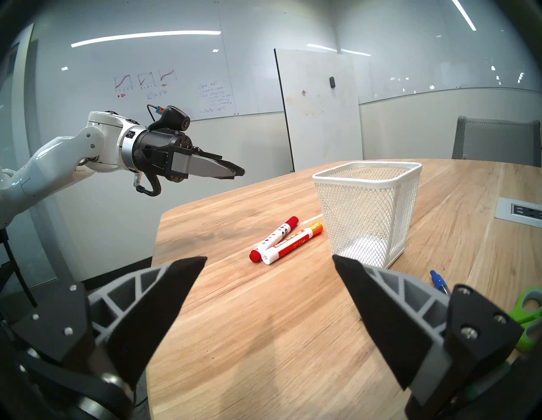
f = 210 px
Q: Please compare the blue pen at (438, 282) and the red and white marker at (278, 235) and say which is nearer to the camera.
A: blue pen
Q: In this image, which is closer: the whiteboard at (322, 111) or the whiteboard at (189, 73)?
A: whiteboard at (189, 73)
